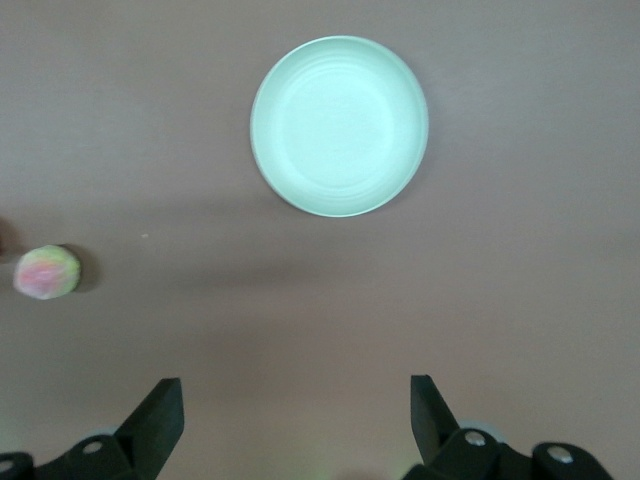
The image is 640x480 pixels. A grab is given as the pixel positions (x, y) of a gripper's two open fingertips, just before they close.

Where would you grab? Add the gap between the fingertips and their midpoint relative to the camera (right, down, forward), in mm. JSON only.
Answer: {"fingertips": [[34, 244], [65, 299]], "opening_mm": 90, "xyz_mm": [-400, 45, 562]}

